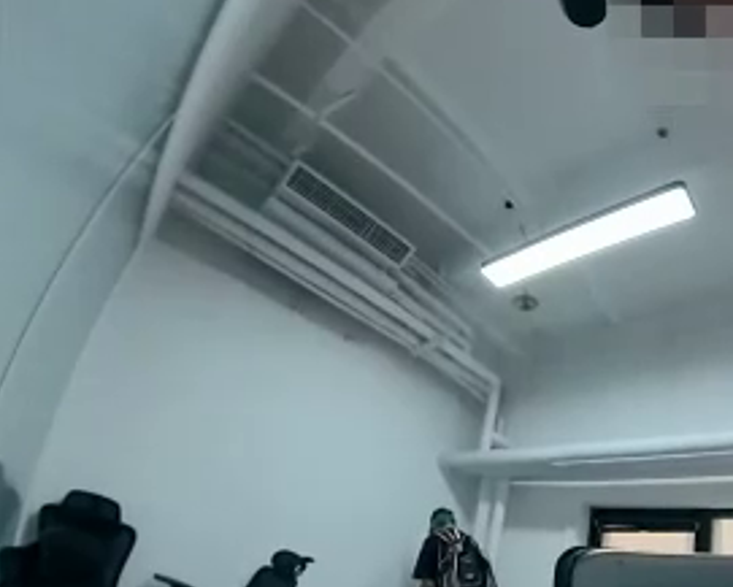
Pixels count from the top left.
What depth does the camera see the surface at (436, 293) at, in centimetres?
Around 328.5 centimetres
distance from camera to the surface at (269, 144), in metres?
Around 2.664 metres
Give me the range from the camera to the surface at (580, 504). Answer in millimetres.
Around 2571 millimetres
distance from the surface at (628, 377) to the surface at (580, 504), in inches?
Around 43.6 inches
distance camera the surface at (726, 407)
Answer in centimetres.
Around 195.7 centimetres
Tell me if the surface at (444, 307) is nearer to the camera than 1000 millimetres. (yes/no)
No
